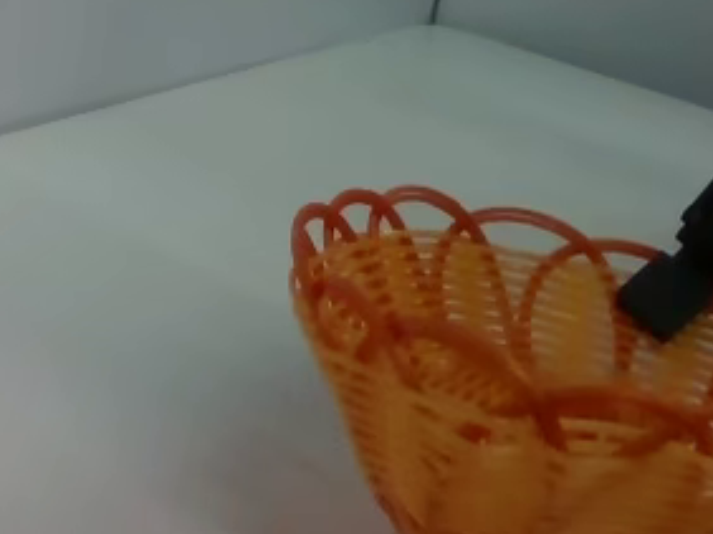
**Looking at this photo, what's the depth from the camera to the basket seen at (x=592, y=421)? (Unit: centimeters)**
The basket seen at (x=592, y=421) sits about 31 cm away.

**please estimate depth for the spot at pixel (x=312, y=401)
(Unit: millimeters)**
Somewhere near 444 mm.

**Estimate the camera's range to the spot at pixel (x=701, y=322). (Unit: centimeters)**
Depth: 41 cm.

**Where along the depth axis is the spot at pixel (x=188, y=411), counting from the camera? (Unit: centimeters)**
About 42 cm from the camera.

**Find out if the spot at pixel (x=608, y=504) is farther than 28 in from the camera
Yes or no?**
No.

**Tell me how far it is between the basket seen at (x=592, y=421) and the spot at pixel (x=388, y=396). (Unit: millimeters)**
About 43 mm apart.

